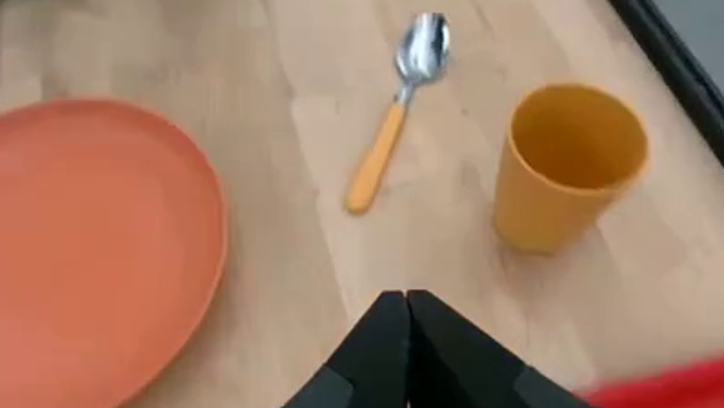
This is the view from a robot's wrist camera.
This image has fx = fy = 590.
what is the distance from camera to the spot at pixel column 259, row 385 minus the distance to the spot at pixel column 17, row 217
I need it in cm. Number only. -5.3
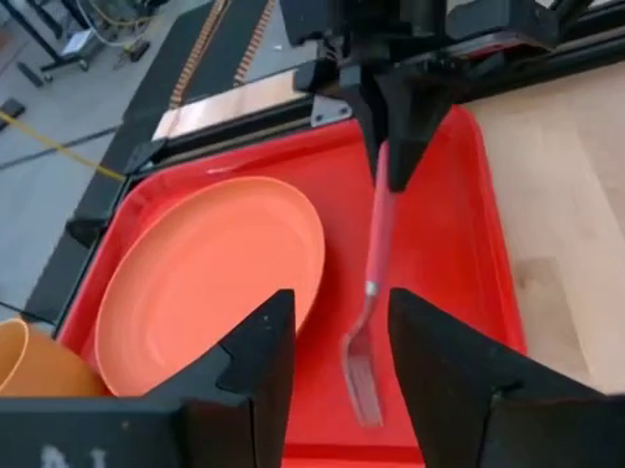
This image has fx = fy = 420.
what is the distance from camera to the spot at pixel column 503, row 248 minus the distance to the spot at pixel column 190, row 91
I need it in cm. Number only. -245.8
